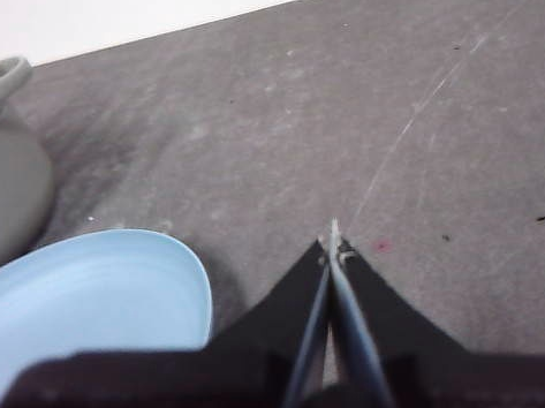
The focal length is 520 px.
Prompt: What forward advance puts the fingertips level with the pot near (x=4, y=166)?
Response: 21.1 cm.

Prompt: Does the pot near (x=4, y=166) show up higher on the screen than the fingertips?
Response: Yes.

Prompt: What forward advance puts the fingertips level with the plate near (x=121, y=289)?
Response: 15.3 cm.

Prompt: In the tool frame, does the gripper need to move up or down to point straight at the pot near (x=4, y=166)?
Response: Down.

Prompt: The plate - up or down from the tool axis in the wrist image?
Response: Down.

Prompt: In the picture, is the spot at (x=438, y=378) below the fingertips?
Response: Yes.

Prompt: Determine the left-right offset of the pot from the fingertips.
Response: Left: 22.2 cm.

